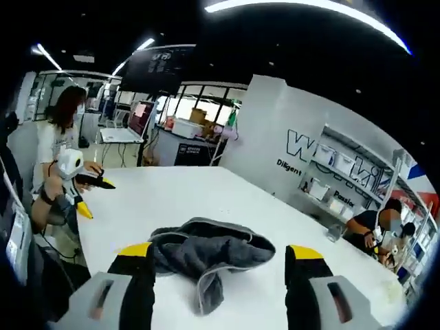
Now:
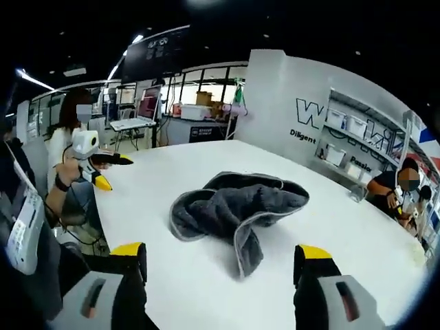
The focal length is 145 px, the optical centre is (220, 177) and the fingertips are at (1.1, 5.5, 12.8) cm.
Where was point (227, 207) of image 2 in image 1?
[196, 255]
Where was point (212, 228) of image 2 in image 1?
[180, 268]
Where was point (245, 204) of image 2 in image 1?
[212, 255]
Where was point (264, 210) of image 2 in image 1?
[229, 263]
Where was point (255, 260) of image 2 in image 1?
[215, 302]
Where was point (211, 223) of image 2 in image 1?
[180, 266]
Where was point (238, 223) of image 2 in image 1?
[204, 270]
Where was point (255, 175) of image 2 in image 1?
[227, 226]
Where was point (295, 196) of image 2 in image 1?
[261, 252]
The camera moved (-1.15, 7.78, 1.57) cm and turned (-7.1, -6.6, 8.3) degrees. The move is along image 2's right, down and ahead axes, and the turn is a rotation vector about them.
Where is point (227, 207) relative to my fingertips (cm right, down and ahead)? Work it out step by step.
Same point in image 1: (196, 255)
Lens distortion: too large to triangulate
Estimated depth ≈ 29.1 cm
Right of the camera = (x − centre x) × depth / focal length = (227 − 220) × 29.1 / 145 = 1.4 cm
Down from the camera = (y − centre y) × depth / focal length = (207 − 177) × 29.1 / 145 = 6.0 cm
From the fingertips = (right, down, depth) − fingertips = (1.4, 6.0, 29.1) − (1.1, 5.5, 12.8) = (0.3, 0.5, 16.3) cm
If I closed now, would that point be between the fingertips? no
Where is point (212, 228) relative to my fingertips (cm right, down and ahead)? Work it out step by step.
Same point in image 1: (180, 268)
Lens distortion: too large to triangulate
Estimated depth ≈ 29.5 cm
Right of the camera ≈ -1.9 cm
Down from the camera ≈ 10.9 cm
From the fingertips = (right, down, depth) − fingertips = (-1.9, 10.9, 29.5) − (1.1, 5.5, 12.8) = (-3.0, 5.4, 16.7) cm
If I closed now, would that point be between the fingertips? no
